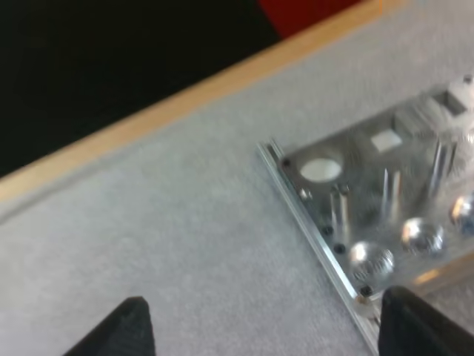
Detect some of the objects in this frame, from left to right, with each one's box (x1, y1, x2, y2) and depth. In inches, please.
metal plate with holes: [259, 75, 474, 353], 17.4 in
metal peg: [330, 185, 350, 229], 16.0 in
metal peg: [381, 168, 401, 217], 16.5 in
metal peg: [429, 140, 457, 193], 16.6 in

